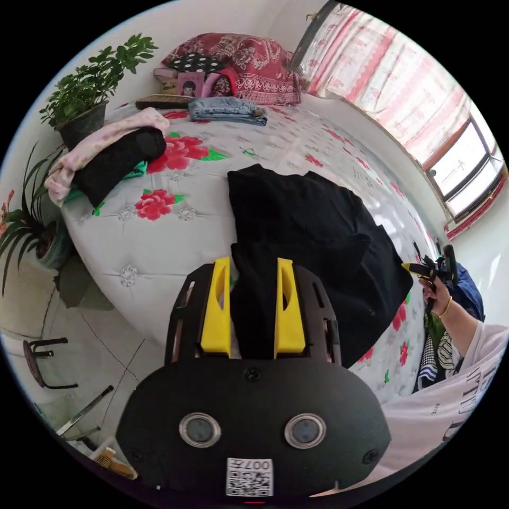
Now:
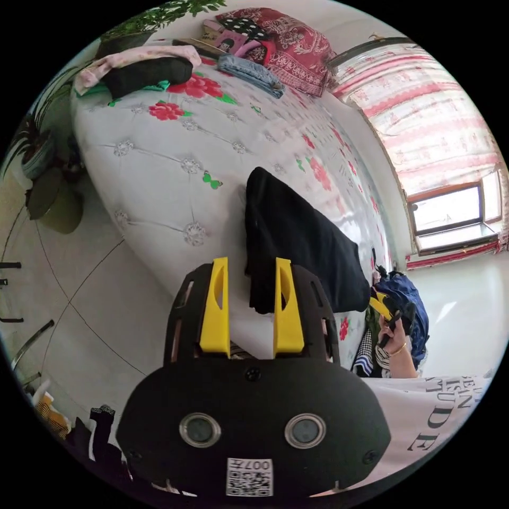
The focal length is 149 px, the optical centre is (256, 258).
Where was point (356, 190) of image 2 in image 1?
[376, 186]
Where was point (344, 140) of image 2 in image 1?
[342, 135]
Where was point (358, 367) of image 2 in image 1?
[422, 378]
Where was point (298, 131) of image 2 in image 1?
[300, 154]
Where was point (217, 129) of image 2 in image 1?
[217, 204]
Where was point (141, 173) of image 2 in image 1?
[159, 300]
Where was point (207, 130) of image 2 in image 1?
[207, 210]
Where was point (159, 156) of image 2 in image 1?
[169, 272]
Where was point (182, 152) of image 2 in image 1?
[191, 257]
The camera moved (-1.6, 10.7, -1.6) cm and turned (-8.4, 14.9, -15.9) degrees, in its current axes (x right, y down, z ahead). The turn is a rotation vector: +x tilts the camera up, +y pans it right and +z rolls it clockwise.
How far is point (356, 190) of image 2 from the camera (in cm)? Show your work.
Same point in image 1: (376, 186)
Lens distortion: too large to triangulate
Depth by eye ≈ 77.1 cm
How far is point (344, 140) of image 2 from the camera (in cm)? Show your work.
Same point in image 1: (342, 135)
Lens distortion: too large to triangulate
Depth by eye ≈ 103.0 cm
